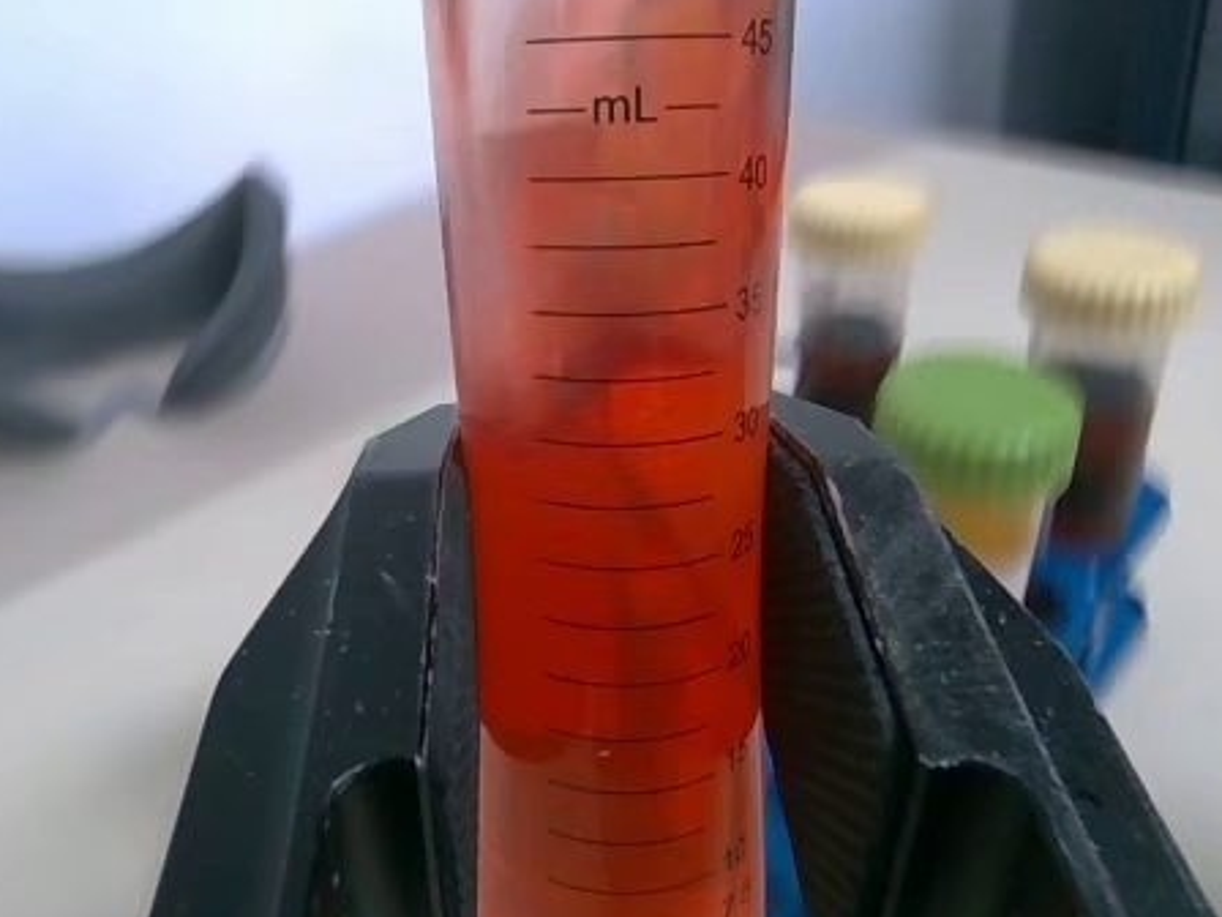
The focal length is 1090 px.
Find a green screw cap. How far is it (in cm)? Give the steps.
Position in the image: (980, 424)
Opposite edges: (876, 406), (1074, 442)
Apparent span = √((1074 − 876)² + (442 − 406)²) = 201 px
True span ≈ 3.4 cm
Depth = focal length × true span ÷ apparent span = 1090 × 3.4 ÷ 201 = 18.4 cm
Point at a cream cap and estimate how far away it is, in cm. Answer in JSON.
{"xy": [1114, 279], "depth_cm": 23.3}
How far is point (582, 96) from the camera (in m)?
0.071
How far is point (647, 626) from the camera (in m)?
0.081
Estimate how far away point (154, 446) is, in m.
0.440
